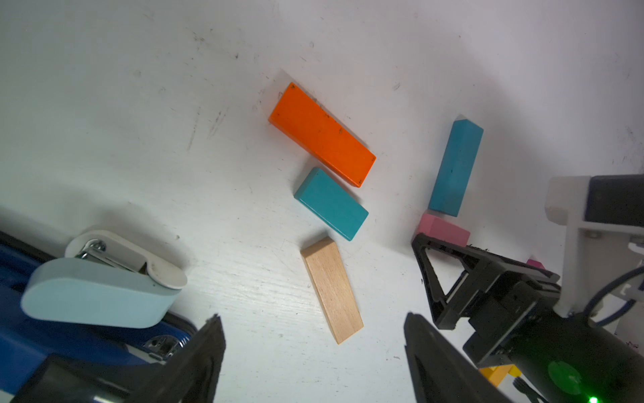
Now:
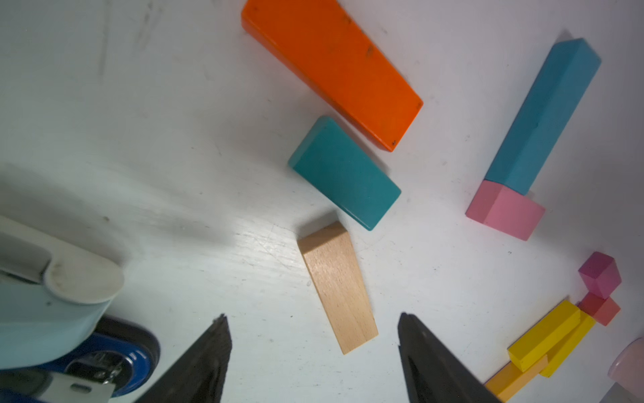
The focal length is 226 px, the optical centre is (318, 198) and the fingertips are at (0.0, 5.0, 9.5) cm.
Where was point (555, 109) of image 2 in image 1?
[462, 159]
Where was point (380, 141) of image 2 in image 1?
[351, 181]
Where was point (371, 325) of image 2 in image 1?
[358, 318]
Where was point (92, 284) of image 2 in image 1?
[173, 277]
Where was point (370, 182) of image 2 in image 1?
[348, 207]
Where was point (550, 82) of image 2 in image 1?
[455, 143]
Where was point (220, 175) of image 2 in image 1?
[251, 206]
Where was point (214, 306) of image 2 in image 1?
[240, 303]
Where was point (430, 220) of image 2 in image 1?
[392, 235]
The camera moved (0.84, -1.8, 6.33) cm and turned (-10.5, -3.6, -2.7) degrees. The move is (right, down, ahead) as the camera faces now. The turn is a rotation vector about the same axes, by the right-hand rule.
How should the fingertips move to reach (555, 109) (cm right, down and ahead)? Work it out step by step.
Same point in image 1: (462, 159)
Lens distortion: small
Without the rotation = (462, 159) rotated by (10.5, 3.6, 2.7) degrees = (494, 120)
Parallax in x = 494 - 555 = -61 px
Pixels from centre = 494 - 318 = 176 px
Depth = (focal length · move right - pixels from centre · move ahead) / parallax = (226 · 0.84 - 176 · 6.33) / (-61) = (189.84 - 1114.08) / (-61) = -924.24 / (-61) = 15.2 cm
Right of the camera ≈ 16.0 cm
Down from the camera ≈ -5.6 cm
Offset = (right, down, depth) - fingertips = (16.0, -5.6, 15.2) - (0.0, 5.0, 9.5) = (16.0, -10.6, 5.7) cm
Would the fingertips close on that exact spot? no
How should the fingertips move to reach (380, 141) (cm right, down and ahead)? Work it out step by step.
Same point in image 1: (351, 181)
Lens distortion: small
Without the rotation = (351, 181) rotated by (10.5, 3.6, 2.7) degrees = (369, 140)
Parallax in x = 369 - 380 = -11 px
Pixels from centre = 369 - 318 = 51 px
Depth = (focal length · move right - pixels from centre · move ahead) / parallax = (226 · 0.84 - 51 · 6.33) / (-11) = (189.84 - 322.83) / (-11) = -132.99 / (-11) = 12.1 cm
Right of the camera ≈ 3.3 cm
Down from the camera ≈ -2.9 cm
Offset = (right, down, depth) - fingertips = (3.3, -2.9, 12.1) - (0.0, 5.0, 9.5) = (3.3, -7.9, 2.6) cm
Would the fingertips close on that exact spot? no
